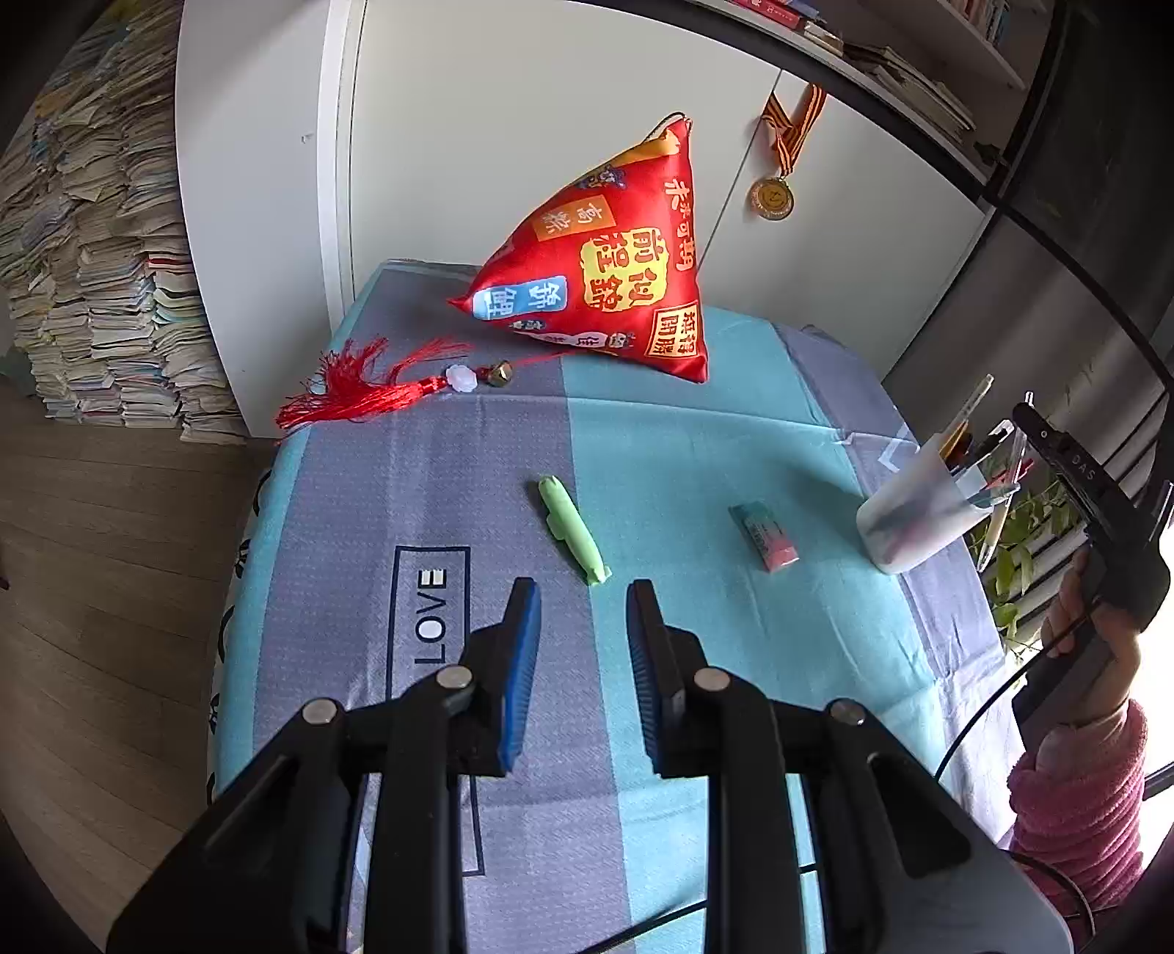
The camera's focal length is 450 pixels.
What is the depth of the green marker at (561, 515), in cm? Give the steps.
True size ≈ 6.6 cm
Opposite edges: (541, 478), (597, 583)
Size in the image = √((597 − 541)² + (583 − 478)²) = 119 px
Depth = focal length × true size / size in the image = 450 × 6.6 / 119 = 25.0 cm
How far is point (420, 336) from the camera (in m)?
0.314
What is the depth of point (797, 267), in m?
0.622
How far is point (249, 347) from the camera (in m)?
0.545
